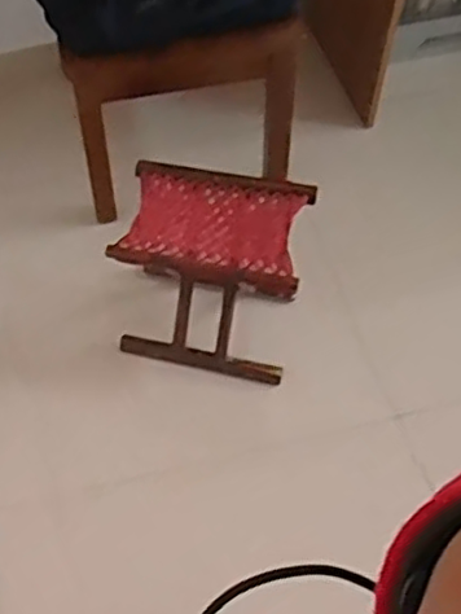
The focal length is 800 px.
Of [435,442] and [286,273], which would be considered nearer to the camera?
[286,273]

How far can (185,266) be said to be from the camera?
134.8 cm

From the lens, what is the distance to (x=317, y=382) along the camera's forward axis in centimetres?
153.3

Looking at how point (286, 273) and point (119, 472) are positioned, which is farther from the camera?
point (119, 472)

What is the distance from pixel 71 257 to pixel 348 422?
675mm

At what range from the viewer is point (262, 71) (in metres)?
1.405

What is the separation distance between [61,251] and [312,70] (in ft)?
2.550

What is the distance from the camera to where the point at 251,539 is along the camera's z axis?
5.027 ft

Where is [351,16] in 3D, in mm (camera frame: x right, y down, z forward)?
(277, -677, 1895)

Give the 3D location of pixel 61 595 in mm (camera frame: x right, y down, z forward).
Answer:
(-303, 516, 1420)

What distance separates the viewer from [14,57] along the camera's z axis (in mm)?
1830

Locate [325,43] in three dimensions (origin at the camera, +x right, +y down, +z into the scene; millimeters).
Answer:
(238, -670, 2065)

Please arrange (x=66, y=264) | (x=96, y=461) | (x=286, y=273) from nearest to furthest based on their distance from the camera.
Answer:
(x=286, y=273), (x=96, y=461), (x=66, y=264)

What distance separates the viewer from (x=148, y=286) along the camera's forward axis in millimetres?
1660

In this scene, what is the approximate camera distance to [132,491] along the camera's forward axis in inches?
59.74

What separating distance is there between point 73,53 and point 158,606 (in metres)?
1.028

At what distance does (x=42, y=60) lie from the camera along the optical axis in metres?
1.838

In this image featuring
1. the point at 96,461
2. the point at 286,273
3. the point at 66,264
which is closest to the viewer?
the point at 286,273

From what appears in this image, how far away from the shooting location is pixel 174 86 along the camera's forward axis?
1447 millimetres

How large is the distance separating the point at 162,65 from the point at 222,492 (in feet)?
2.642

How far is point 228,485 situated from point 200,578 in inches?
6.96

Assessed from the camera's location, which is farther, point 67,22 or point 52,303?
point 52,303

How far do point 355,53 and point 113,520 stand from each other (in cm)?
121.6
